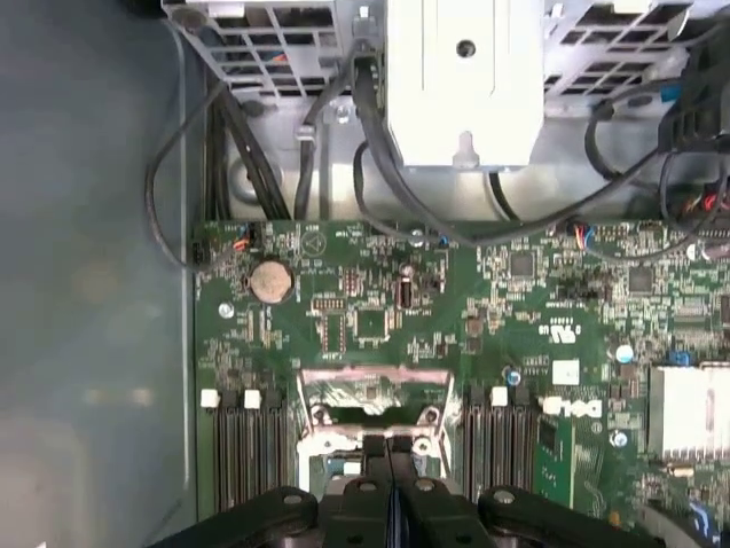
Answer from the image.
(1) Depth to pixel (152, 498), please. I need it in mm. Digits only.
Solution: 188
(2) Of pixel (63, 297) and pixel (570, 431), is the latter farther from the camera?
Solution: Yep
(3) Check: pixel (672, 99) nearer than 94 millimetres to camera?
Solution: Nope
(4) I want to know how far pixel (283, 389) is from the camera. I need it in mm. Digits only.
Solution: 226
